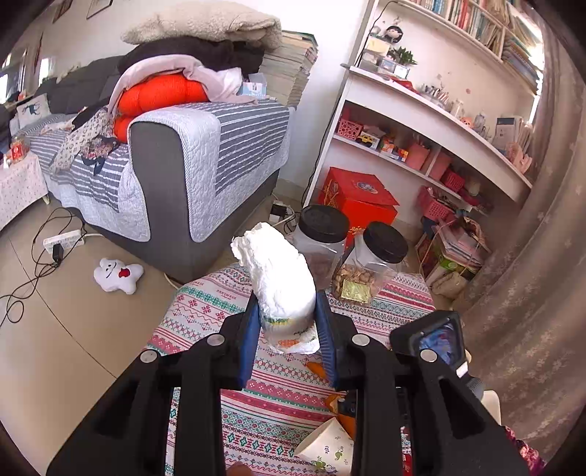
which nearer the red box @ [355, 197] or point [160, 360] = point [160, 360]
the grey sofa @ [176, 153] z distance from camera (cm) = 37.3
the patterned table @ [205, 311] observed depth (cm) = 37.2
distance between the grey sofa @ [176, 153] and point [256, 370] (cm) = 41.4
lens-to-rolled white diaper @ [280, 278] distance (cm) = 10.8
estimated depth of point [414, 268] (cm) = 109.4
